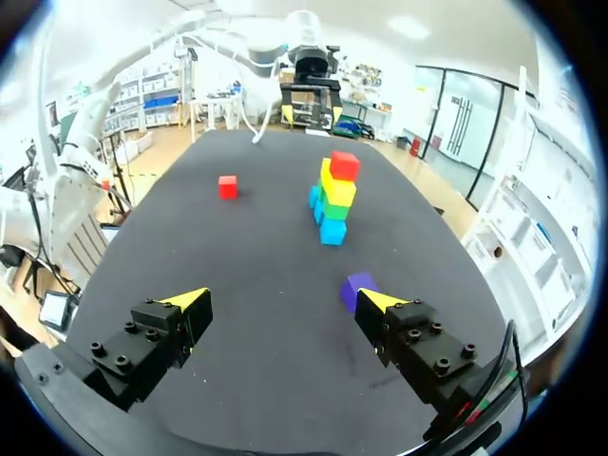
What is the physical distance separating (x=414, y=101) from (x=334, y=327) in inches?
218.65

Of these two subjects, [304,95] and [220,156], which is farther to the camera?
[304,95]

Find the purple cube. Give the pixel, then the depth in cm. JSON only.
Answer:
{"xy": [350, 294], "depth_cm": 20.4}

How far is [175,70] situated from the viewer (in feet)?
9.445

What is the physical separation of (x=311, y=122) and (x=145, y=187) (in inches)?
88.26

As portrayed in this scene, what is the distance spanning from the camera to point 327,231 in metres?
0.276

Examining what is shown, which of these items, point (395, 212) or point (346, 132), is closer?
point (395, 212)

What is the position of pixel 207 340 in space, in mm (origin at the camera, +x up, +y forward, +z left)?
(-119, 161, 82)

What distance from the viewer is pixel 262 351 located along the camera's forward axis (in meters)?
0.163

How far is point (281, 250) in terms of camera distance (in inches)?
10.65

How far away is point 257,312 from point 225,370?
7.5 cm

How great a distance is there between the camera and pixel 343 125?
394.3 cm

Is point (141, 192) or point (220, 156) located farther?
point (141, 192)

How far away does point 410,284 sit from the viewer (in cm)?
24.2

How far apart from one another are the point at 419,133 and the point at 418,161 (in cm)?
87.2

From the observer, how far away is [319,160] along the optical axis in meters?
0.539

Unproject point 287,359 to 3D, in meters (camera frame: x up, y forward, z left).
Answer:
(-0.133, 0.159, 0.003)

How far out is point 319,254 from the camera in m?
0.272
